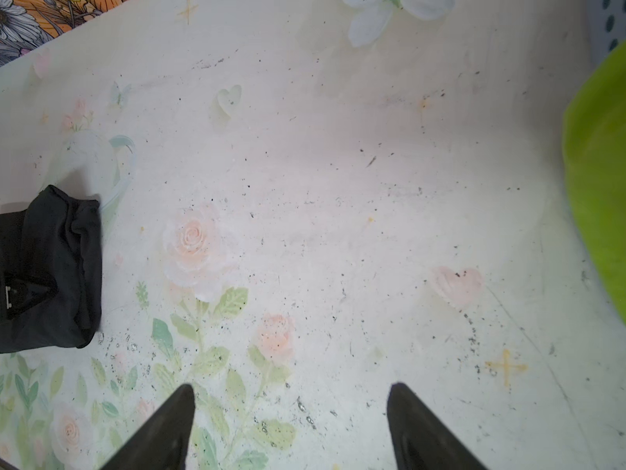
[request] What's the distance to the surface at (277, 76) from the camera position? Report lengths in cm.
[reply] Its depth is about 29.0 centimetres.
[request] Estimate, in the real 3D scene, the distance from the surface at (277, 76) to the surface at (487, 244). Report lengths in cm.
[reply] Straight line: 25.3 centimetres.
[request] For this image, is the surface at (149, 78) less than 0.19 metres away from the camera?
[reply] No
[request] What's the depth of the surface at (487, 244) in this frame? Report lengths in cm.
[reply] Roughly 22.2 centimetres.
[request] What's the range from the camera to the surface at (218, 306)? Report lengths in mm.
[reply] The camera is 298 millimetres from the surface at (218, 306).
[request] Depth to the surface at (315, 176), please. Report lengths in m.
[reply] Roughly 0.270 metres.
